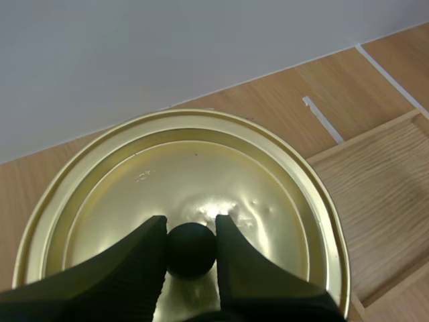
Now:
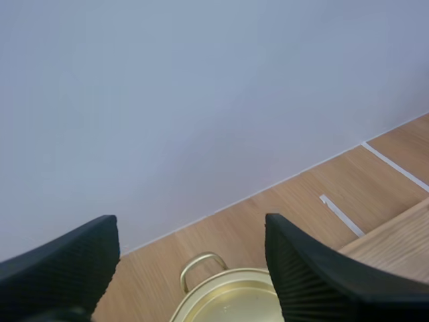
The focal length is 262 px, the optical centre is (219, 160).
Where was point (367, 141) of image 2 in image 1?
[362, 44]
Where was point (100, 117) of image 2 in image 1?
out of view
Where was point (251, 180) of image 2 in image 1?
[228, 66]
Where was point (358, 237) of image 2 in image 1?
[337, 143]
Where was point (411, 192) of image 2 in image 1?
[396, 104]
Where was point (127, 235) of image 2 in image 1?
[64, 116]
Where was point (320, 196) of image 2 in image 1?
[303, 98]
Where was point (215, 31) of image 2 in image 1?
out of view
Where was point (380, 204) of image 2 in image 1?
[364, 112]
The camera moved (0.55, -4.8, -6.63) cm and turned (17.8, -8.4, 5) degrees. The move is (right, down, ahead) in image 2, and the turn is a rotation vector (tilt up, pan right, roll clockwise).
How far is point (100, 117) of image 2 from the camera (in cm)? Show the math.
In image 1: out of view, so can't triangulate
Depth ≈ 22.3 cm
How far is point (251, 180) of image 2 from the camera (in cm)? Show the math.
In image 1: (228, 66)
Lens distortion: small
Without the rotation = (228, 66) rotated by (-17.8, 8.4, -5) degrees = (261, 148)
Shift in y = 148 - 180 = -32 px
Pixels from centre = 148 - 160 = -12 px
Depth = (focal length · move down - pixels from centre · move ahead) / shift = (262 · (-4.8) - (-12) · (-6.63)) / (-32) = (-1257.6 - 79.56) / (-32) = -1337.16 / (-32) = 41.8 cm
